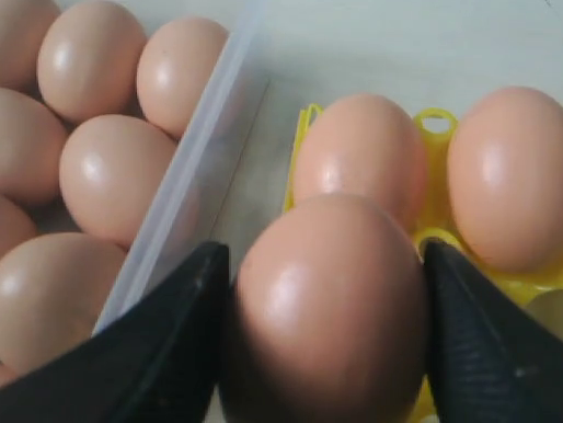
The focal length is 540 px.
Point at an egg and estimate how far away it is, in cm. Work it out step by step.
Position in the image: (519, 166)
Edges: (514, 86), (523, 271)
Span in the image = √((523 - 514)² + (271 - 86)²) = 185 px
True span ≈ 5.3 cm
Distance = focal length · true span / span in the image = 540 · 5.3 / 185 = 15.5 cm
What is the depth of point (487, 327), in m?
0.083
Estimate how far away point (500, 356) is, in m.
0.076
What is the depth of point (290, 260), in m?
0.096
